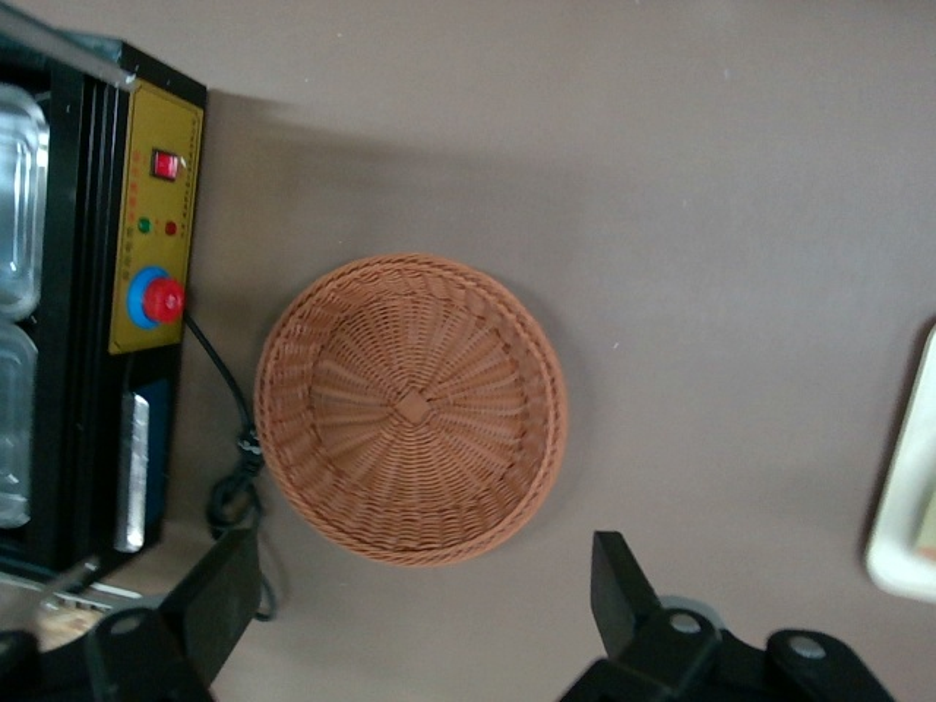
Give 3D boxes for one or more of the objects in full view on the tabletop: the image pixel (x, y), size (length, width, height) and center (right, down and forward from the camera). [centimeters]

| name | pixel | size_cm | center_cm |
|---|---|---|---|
| round wicker basket | [410, 408] | [28.2, 28.1, 6.0] | [-5.3, 5.6, 54.2] |

